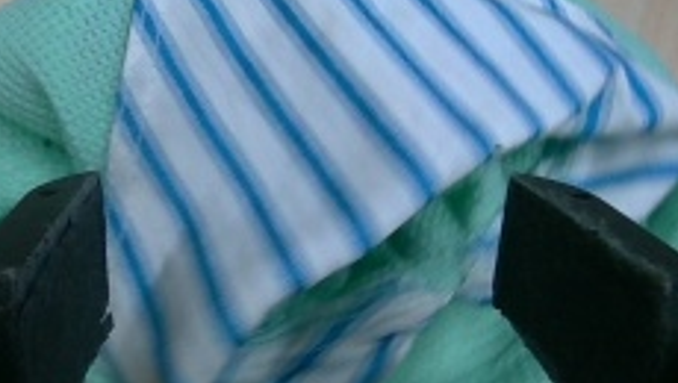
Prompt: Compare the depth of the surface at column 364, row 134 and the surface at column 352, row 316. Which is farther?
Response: The surface at column 352, row 316

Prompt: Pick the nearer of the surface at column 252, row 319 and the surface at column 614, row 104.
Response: The surface at column 252, row 319

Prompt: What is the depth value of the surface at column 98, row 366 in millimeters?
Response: 120 mm

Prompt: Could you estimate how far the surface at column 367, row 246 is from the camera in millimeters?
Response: 95 mm

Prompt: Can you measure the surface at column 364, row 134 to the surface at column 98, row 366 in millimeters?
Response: 69 mm

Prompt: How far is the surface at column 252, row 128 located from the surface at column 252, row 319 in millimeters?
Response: 34 mm

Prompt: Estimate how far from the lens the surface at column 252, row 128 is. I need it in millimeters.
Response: 110 mm

